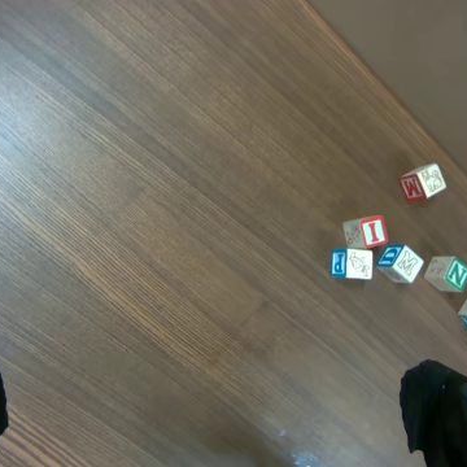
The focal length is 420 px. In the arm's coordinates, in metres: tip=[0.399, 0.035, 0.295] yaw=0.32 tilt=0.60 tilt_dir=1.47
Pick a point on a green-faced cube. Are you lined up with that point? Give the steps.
Green-faced cube: at (448, 274)
Spot straight below the gripper: (120, 297)
Gap right in the picture ~ 0.350 m
Gap up in the picture ~ 0.022 m
Picture right, in the arm's axes = (cos(yaw), sin(yaw)) = (cos(0.32), sin(0.32)) = (0.949, 0.315)
Picture up, in the arm's axes = (-sin(yaw), cos(yaw)) = (-0.315, 0.949)
Move = gap right * picture right + gap up * picture up = 0.350 * (0.949, 0.315) + 0.022 * (-0.315, 0.949) = (0.325, 0.131) m
New position = tip + move = (0.399, 0.035) + (0.325, 0.131) = (0.724, 0.166) m
Distance to move = sqrt(0.325**2 + 0.131**2) = 0.350 m
Lined up (within 0.02 m)? 0.350 >= 0.02, so no
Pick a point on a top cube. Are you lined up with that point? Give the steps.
Top cube: at (422, 182)
Spot straight below the gripper: (120, 297)
Gap right in the picture ~ 0.318 m
Gap up in the picture ~ 0.123 m
Picture right, in the arm's axes = (cos(yaw), sin(yaw)) = (cos(0.32), sin(0.32)) = (0.949, 0.315)
Picture up, in the arm's axes = (-sin(yaw), cos(yaw)) = (-0.315, 0.949)
Move = gap right * picture right + gap up * picture up = 0.318 * (0.949, 0.315) + 0.123 * (-0.315, 0.949) = (0.263, 0.217) m
New position = tip + move = (0.399, 0.035) + (0.263, 0.217) = (0.662, 0.252) m
Distance to move = sqrt(0.263**2 + 0.217**2) = 0.341 m
Lined up (within 0.02 m)? 0.341 >= 0.02, so no
